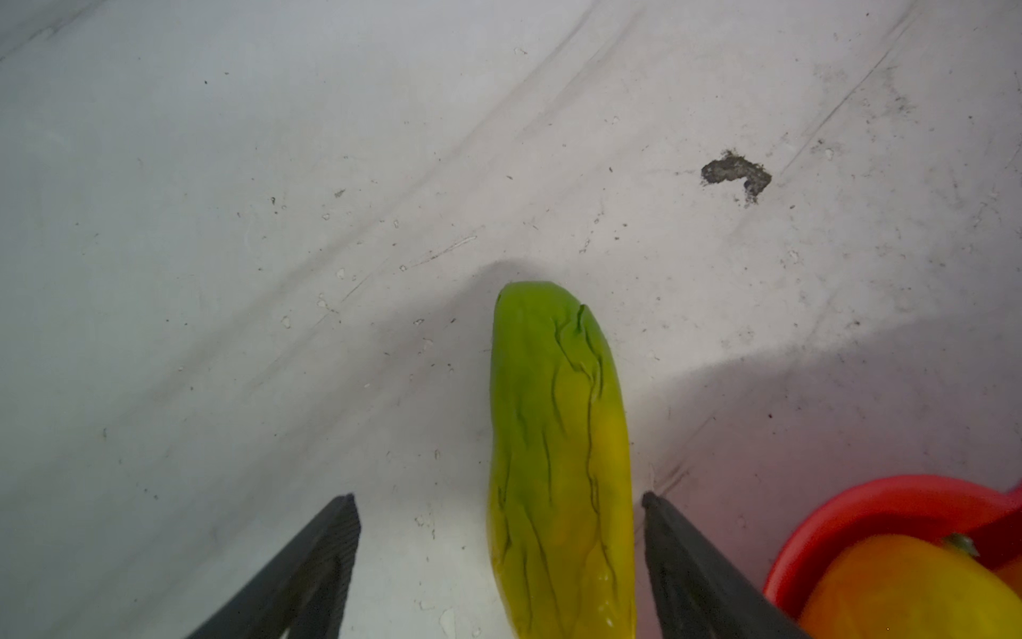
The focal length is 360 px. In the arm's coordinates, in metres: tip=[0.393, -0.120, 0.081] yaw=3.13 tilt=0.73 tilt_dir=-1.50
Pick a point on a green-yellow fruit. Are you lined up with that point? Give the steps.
Green-yellow fruit: at (562, 544)
Going straight down, the gripper lands at: (504, 506)
Offset right in the picture ≈ 0.017 m
Offset up in the picture ≈ -0.009 m
Picture right, in the arm's axes = (cos(yaw), sin(yaw)) = (cos(3.13), sin(3.13)) = (-1.000, 0.012)
Picture up, in the arm's axes = (-sin(yaw), cos(yaw)) = (-0.012, -1.000)
Move = offset right × picture right + offset up × picture up = 0.017 × (-1.000, 0.012) + (-0.009) × (-0.012, -1.000) = (-0.017, 0.009) m
Goal = tip + move = (0.393, -0.120) + (-0.017, 0.009) = (0.376, -0.111) m
Length of the move = √((-0.017)² + 0.009²) = 0.019 m
Lined up (within 0.02 m)? 0.019 < 0.02, so yes
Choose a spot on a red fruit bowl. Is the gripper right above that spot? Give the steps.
Red fruit bowl: at (928, 507)
Going straight down, the gripper lands at: (504, 506)
Offset right in the picture ≈ 0.118 m
Offset up in the picture ≈ 0.001 m
Picture right, in the arm's axes = (cos(yaw), sin(yaw)) = (cos(3.13), sin(3.13)) = (-1.000, 0.012)
Picture up, in the arm's axes = (-sin(yaw), cos(yaw)) = (-0.012, -1.000)
Move = offset right × picture right + offset up × picture up = 0.118 × (-1.000, 0.012) + 0.001 × (-0.012, -1.000) = (-0.118, 0.000) m
Goal = tip + move = (0.393, -0.120) + (-0.118, 0.000) = (0.275, -0.120) m
Length of the move = √((-0.118)² + 0.000²) = 0.118 m
Lined up (within 0.02 m)? 0.118 ≥ 0.02, so no
